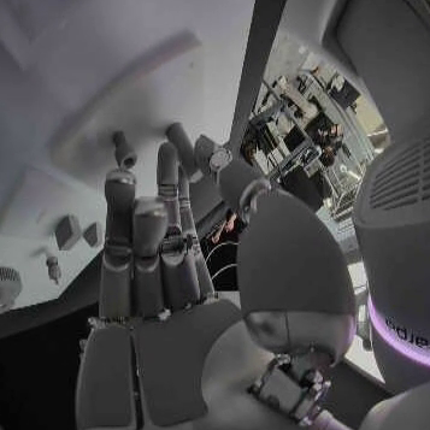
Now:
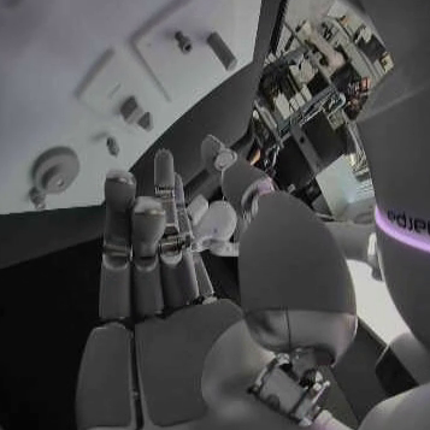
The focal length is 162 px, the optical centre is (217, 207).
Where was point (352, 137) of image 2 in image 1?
[327, 182]
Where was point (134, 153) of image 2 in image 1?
[89, 254]
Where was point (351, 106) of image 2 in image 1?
[325, 154]
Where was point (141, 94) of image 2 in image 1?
[81, 208]
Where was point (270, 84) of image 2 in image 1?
[248, 142]
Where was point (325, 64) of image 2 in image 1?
[300, 116]
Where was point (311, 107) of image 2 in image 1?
[288, 163]
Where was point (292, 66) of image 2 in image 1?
[269, 123]
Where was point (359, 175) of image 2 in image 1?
[337, 217]
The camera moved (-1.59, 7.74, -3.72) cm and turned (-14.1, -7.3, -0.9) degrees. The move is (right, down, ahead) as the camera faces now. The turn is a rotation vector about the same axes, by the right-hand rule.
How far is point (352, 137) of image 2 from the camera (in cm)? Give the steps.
Match in image 1: (327, 182)
Lens distortion: too large to triangulate
Depth by eye ≈ 260.5 cm
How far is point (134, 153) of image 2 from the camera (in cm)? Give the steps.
Match in image 1: (89, 254)
Lens distortion: too large to triangulate
Depth by eye ≈ 25.5 cm
